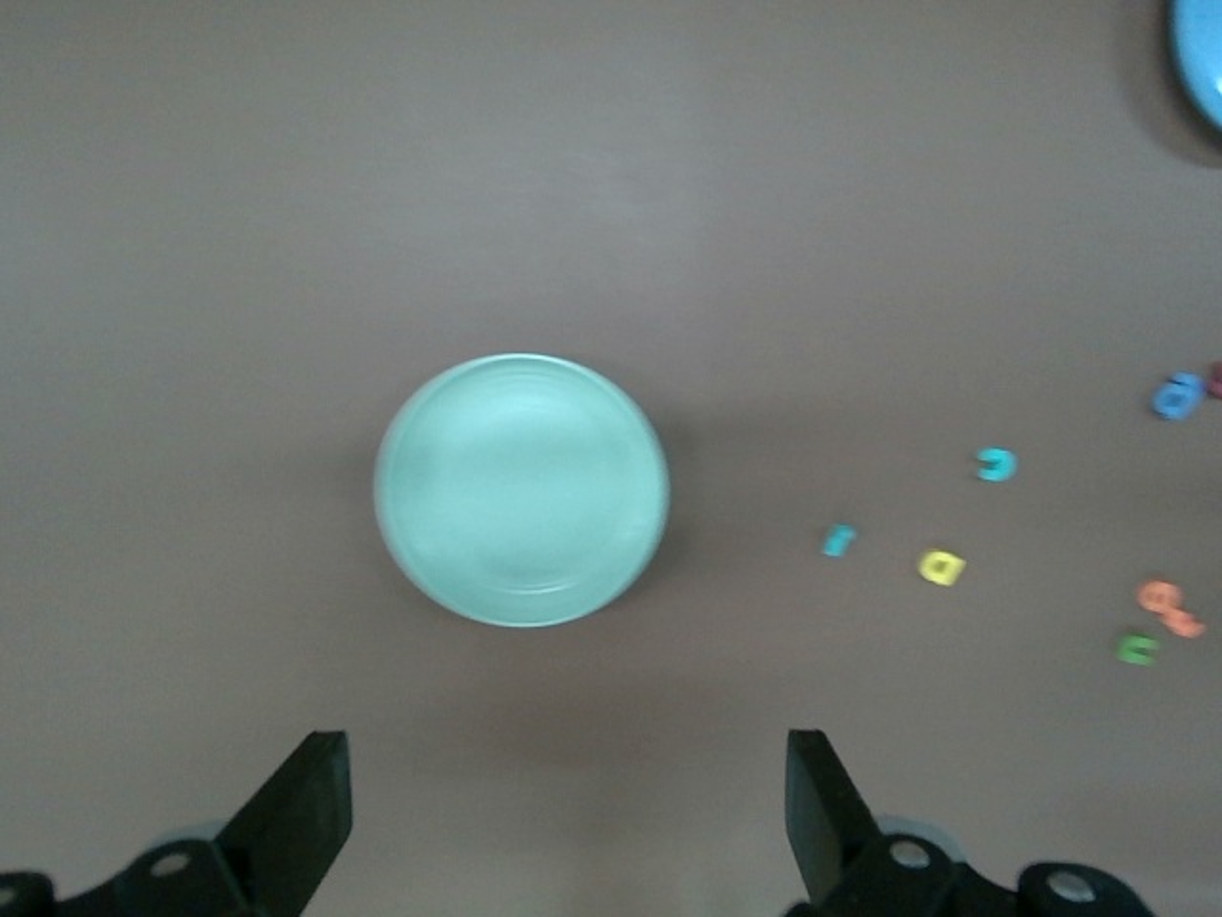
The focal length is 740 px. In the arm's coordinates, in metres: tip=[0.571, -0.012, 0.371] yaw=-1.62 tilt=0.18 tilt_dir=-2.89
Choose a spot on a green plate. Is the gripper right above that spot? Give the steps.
Green plate: pixel (524, 491)
Going straight down, the gripper lands at: (572, 418)
Gap right in the image ≈ -0.037 m
Gap up in the image ≈ -0.053 m
Image right, in the arm's axes = (cos(yaw), sin(yaw)) = (cos(-1.62), sin(-1.62)) = (-0.049, -0.999)
Image up, in the arm's axes = (-sin(yaw), cos(yaw)) = (0.999, -0.049)
Move = gap right * image right + gap up * image up = -0.037 * (-0.049, -0.999) + (-0.053) * (0.999, -0.049) = (-0.051, 0.040) m
Target = tip + move = (0.571, -0.012) + (-0.051, 0.040) = (0.520, 0.028) m
Distance to move = sqrt((-0.051)^2 + 0.040^2) = 0.065 m
Lined up (within 0.02 m)? 0.065 >= 0.02, so no
